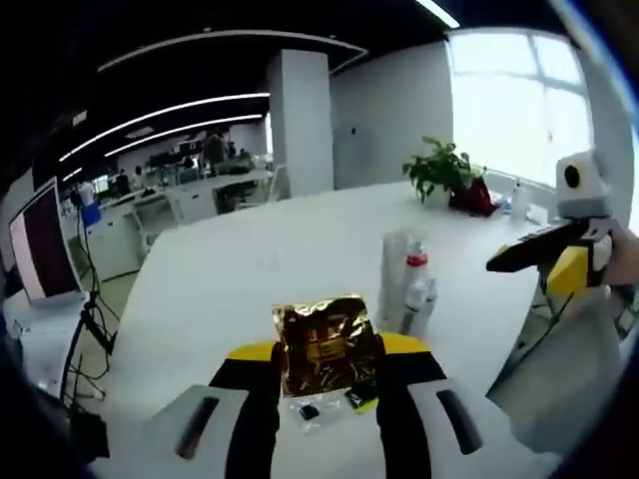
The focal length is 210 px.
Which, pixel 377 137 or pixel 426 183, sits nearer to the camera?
pixel 426 183

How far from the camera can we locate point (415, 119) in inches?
89.28

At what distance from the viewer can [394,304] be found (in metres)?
0.313

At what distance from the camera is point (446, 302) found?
1.247 feet

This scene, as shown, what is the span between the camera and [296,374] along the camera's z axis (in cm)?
10.0

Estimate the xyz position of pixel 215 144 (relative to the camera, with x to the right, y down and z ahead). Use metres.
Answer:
(-2.197, -1.916, 3.544)

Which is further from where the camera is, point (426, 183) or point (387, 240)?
point (426, 183)

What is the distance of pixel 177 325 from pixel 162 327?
0.044 m

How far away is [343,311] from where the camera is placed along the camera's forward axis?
0.127 metres

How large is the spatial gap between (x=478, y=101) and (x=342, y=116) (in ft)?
7.936

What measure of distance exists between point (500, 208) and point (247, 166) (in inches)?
134.59

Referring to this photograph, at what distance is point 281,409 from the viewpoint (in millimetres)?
216

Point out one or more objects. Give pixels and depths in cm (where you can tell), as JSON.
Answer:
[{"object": "red-capped bottle", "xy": [415, 264], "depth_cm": 31.0}, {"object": "potted plant", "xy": [442, 170], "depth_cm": 82.8}, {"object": "white tube", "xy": [394, 261], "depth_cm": 28.6}, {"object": "white table", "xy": [250, 269], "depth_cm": 54.8}, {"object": "crinkled gold foil packet", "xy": [324, 334], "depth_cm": 11.7}, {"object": "spray bottle", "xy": [515, 198]}]

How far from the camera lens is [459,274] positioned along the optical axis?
1.503 ft

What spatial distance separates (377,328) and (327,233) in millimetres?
439

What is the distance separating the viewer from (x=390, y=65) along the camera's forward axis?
2175mm

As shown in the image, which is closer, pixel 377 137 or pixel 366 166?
pixel 377 137

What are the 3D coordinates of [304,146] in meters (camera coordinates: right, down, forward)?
(-0.283, -1.311, 2.770)
